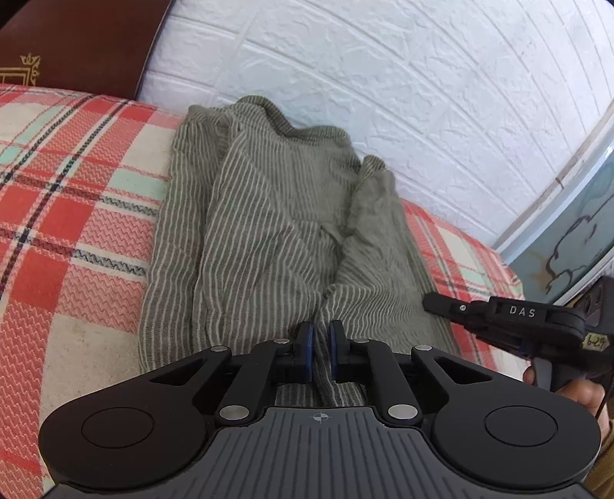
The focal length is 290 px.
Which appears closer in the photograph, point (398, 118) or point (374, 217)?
point (374, 217)

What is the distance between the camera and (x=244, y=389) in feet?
0.230

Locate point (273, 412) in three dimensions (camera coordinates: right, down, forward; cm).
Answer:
(-1.1, 3.6, 6.1)

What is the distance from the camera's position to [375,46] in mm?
283

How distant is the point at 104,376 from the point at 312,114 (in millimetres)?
361

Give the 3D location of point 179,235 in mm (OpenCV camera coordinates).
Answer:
(-82, -14, 155)

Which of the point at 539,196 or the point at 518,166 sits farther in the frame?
the point at 539,196

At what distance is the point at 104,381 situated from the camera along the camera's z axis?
0.317 feet

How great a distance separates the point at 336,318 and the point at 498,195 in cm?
54.3

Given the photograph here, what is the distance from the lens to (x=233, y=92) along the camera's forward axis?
300 mm

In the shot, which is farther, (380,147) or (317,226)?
(380,147)

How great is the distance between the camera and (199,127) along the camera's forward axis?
0.231 m

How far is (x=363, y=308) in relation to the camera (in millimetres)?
179

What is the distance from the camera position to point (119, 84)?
0.230 meters

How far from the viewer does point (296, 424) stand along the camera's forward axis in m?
0.056

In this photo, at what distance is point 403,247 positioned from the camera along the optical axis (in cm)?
26.4

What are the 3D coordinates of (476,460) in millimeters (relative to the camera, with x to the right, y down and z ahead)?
(31, 40, 40)

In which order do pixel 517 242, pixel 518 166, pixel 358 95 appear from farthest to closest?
pixel 517 242, pixel 518 166, pixel 358 95

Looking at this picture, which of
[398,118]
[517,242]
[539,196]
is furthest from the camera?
[517,242]

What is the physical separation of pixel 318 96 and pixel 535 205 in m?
0.588

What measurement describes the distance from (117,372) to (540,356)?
29.1 centimetres

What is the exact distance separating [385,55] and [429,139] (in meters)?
0.158

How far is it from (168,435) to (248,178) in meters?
0.172
